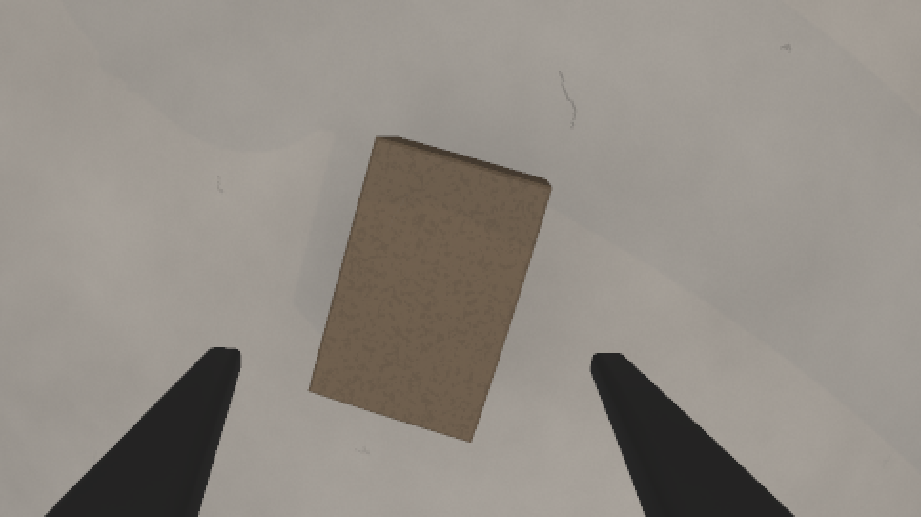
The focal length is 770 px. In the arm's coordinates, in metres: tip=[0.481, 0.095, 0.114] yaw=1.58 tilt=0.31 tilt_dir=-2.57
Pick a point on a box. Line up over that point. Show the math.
Box: at (428, 285)
Spot straight below the gripper: (449, 291)
Offset right in the picture: about -0.006 m
Offset up in the picture: about 0.001 m
Picture right, in the arm's axes = (cos(yaw), sin(yaw)) = (cos(1.58), sin(1.58)) = (-0.009, 1.000)
Picture up, in the arm's axes = (-sin(yaw), cos(yaw)) = (-1.000, -0.009)
Move = offset right * picture right + offset up * picture up = -0.006 * (-0.009, 1.000) + 0.001 * (-1.000, -0.009) = (-0.001, -0.006) m
New position = tip + move = (0.481, 0.095) + (-0.001, -0.006) = (0.480, 0.089) m
Length of the move = sqrt((-0.001)^2 + (-0.006)^2) = 0.006 m
Lined up to begin with (within 0.02 m)? 0.006 < 0.02, so yes
